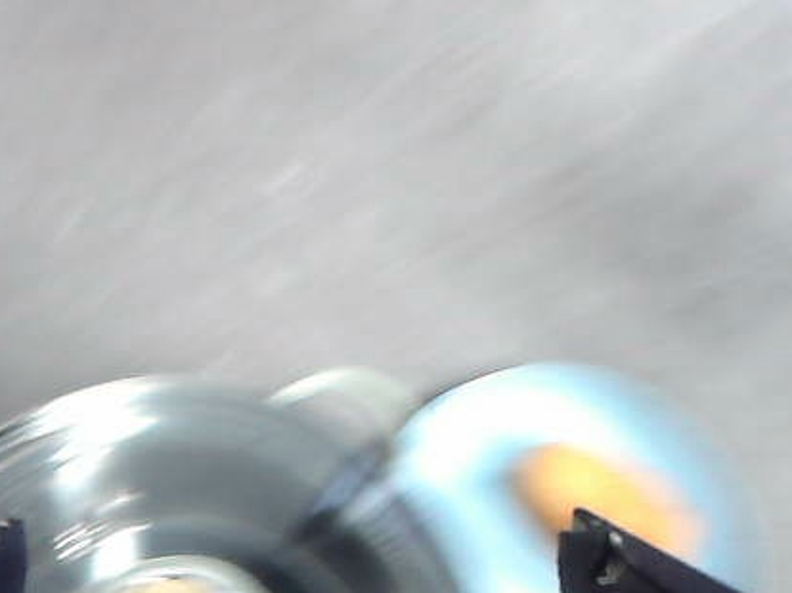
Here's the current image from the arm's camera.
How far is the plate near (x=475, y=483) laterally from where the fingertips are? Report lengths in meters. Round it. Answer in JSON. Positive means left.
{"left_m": -0.11}
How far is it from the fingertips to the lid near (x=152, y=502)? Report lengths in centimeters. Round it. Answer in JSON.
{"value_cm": 26}
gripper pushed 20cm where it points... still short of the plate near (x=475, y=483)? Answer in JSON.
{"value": true}
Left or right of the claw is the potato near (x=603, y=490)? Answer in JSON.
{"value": "right"}
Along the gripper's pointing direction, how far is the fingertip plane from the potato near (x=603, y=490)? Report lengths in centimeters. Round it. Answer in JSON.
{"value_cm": 30}
